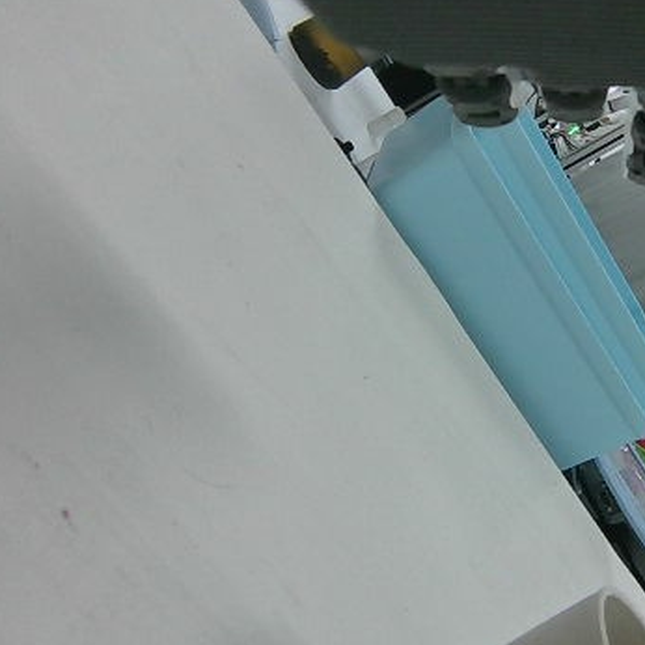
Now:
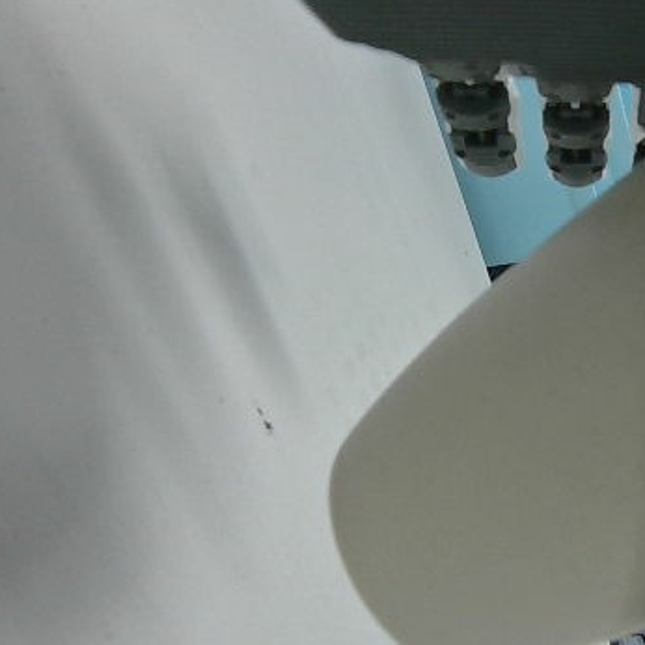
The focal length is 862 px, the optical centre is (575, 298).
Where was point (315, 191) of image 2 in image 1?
[489, 539]
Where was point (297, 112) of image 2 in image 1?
[461, 489]
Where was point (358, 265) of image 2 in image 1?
[522, 571]
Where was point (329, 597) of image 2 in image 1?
out of view
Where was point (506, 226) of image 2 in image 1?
[569, 441]
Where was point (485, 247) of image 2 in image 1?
[556, 459]
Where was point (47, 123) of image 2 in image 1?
out of view
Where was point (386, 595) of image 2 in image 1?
out of view
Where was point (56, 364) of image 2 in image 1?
out of view
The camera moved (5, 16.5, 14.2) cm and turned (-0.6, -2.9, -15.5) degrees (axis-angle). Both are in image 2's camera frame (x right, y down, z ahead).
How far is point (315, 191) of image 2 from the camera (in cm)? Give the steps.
Match in image 1: (489, 539)
Lens distortion: small
With the camera's turn undone = (489, 539) rotated by (0.6, 2.9, 15.5) degrees = (473, 502)
Shift in y = 502 - 191 = 311 px
Pixels from centre = 502 - 298 = 204 px
Depth = (focal length × move down - pixels from centre × move ahead) / shift = (862 × 16.5 - 204 × 14.2) / 311 = (14223 - 2896.8) / 311 = 11326.2 / 311 = 36.4 cm
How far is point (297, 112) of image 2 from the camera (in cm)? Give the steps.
Match in image 1: (461, 489)
Lens distortion: small
With the camera's turn undone = (461, 489) rotated by (0.6, 2.9, 15.5) degrees = (460, 447)
Shift in y = 447 - 112 = 335 px
Pixels from centre = 447 - 298 = 149 px
Depth = (focal length × move down - pixels from centre × move ahead) / shift = (862 × 16.5 - 149 × 14.2) / 335 = (14223 - 2115.8) / 335 = 12107.2 / 335 = 36.1 cm
